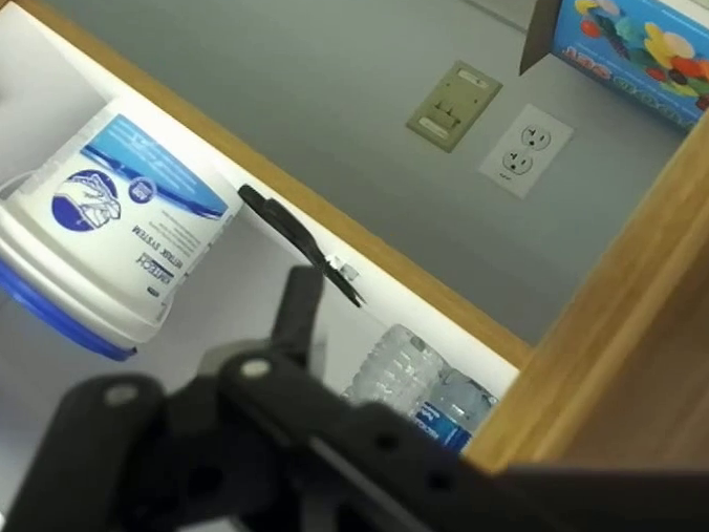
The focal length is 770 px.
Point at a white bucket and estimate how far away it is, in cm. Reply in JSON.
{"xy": [101, 229], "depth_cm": 66.6}
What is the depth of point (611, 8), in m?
0.713
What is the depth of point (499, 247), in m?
0.895
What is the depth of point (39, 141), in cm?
84.0
